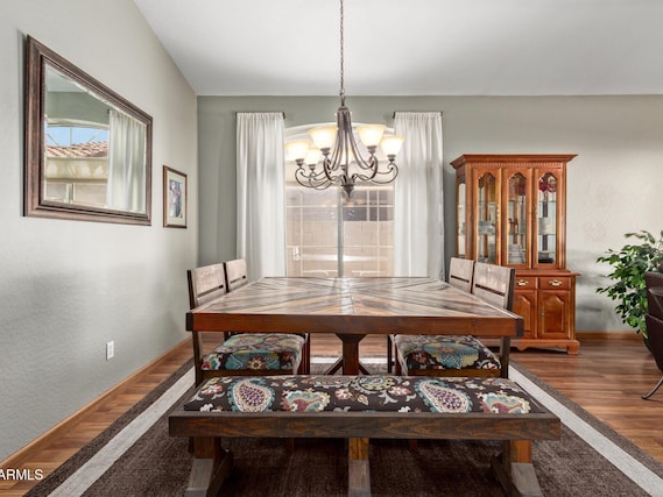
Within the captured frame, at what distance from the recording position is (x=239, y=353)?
190 cm

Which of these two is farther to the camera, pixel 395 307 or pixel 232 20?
pixel 232 20

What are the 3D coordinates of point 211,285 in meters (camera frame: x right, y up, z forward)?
(-0.64, -0.20, 2.11)

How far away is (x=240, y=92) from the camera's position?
4121mm

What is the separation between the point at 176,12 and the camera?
9.16 ft

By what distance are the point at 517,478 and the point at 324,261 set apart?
3192 millimetres

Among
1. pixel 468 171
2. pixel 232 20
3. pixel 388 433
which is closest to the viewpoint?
pixel 388 433

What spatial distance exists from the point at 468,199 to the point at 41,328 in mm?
3333

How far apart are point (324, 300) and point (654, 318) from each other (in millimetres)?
2725

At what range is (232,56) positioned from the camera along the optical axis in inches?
133

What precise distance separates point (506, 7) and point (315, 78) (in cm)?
173

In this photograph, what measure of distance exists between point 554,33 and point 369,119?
1753 mm

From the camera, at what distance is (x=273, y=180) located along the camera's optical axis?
4.18 metres

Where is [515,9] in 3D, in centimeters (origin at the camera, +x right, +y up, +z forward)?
(127, 164, 272)

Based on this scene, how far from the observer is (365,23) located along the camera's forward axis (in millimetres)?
2893

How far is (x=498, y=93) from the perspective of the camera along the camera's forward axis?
13.4 feet

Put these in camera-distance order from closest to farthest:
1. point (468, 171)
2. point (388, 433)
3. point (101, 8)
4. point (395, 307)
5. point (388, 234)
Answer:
point (388, 433), point (395, 307), point (101, 8), point (468, 171), point (388, 234)

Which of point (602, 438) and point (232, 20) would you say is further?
point (232, 20)

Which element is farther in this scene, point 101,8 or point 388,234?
point 388,234

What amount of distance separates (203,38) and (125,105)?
93 cm

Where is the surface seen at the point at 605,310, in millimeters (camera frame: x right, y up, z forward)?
(2863, -646, 4125)

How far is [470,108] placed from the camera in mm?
4154

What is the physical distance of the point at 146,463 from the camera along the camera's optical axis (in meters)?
1.80
